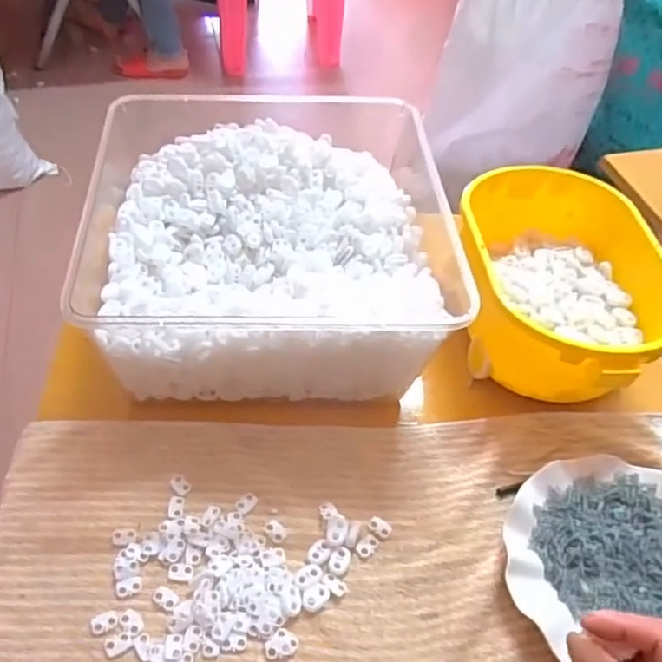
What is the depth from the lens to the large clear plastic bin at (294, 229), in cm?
55.7
